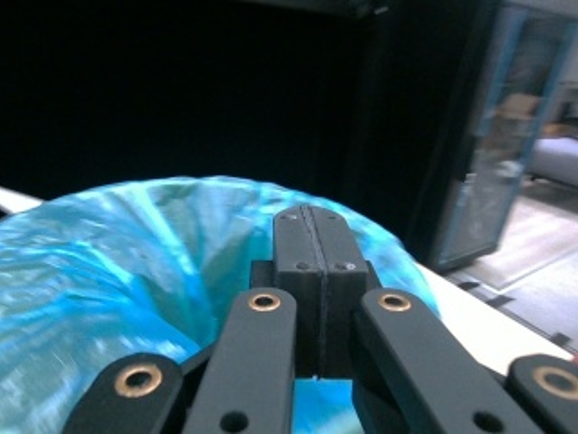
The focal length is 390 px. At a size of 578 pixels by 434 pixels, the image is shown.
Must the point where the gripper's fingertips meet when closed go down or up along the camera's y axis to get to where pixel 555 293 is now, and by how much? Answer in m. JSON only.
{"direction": "down", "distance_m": 0.349}

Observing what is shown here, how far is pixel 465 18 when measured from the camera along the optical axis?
121.3 centimetres

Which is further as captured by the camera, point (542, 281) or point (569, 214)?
point (569, 214)

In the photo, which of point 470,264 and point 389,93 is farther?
point 470,264

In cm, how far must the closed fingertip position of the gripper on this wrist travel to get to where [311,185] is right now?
148.4

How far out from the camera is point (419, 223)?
1542 millimetres

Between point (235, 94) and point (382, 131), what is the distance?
583 millimetres

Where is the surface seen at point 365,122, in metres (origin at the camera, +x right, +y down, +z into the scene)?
(0.293, -0.365, 1.521)

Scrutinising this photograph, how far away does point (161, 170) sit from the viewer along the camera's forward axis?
1.203 meters

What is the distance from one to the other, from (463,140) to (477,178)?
0.258 meters

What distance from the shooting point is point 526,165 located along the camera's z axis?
5.940ft

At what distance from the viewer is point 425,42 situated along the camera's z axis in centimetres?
131.6

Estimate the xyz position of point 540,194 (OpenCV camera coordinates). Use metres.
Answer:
(2.016, -0.182, 3.208)

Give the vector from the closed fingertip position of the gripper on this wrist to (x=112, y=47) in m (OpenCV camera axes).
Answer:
(-0.466, -0.450, 0.892)

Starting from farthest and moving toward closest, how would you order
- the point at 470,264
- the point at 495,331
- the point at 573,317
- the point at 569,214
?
1. the point at 569,214
2. the point at 470,264
3. the point at 573,317
4. the point at 495,331

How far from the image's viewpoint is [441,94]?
130.8 cm

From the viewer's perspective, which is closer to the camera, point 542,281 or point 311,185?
point 311,185

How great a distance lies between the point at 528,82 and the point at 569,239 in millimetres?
1378

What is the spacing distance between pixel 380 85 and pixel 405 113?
0.144 m

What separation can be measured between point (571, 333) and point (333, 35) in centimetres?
149.4

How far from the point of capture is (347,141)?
1.564 m

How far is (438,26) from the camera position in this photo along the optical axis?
4.190 feet

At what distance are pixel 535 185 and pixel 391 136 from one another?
2575 mm

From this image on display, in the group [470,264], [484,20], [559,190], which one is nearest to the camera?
[484,20]

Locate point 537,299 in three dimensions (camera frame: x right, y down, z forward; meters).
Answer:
(1.115, 0.369, 1.800)

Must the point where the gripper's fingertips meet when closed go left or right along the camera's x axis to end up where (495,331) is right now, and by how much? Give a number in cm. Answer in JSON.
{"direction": "right", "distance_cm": 24.8}

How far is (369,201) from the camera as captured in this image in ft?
5.304
